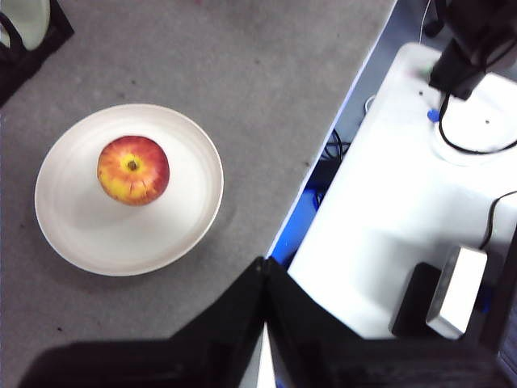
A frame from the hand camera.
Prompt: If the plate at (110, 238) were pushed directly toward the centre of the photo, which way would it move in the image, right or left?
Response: right

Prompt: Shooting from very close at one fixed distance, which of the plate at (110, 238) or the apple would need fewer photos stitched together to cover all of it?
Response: the apple

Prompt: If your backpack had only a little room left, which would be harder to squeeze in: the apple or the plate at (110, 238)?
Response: the plate

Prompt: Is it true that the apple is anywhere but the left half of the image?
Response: no

